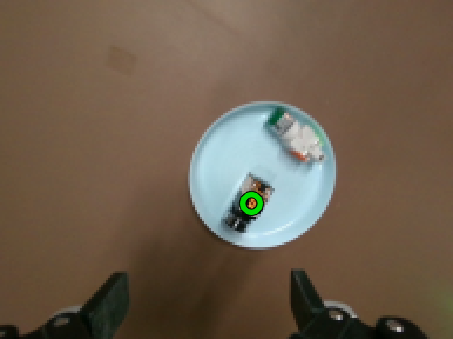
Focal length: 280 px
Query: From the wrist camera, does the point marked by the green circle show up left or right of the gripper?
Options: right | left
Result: right
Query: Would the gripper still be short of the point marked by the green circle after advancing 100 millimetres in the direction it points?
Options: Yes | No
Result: Yes
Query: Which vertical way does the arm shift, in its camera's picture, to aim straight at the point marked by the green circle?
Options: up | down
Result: up
